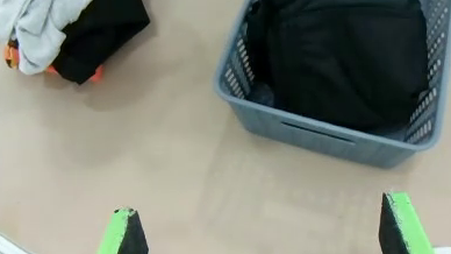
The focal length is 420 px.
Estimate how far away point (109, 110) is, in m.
0.535
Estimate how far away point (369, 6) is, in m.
0.422
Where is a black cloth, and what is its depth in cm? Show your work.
Pixel: (339, 53)
Endpoints: (248, 45), (427, 67)
Size in the image = sqrt((427 - 248)**2 + (67 - 45)**2) = 180 px
True size ~ 19.4 cm
Depth = focal length * true size / size in the image = 420 * 19.4 / 180 = 45.3 cm
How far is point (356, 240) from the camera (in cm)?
46.2
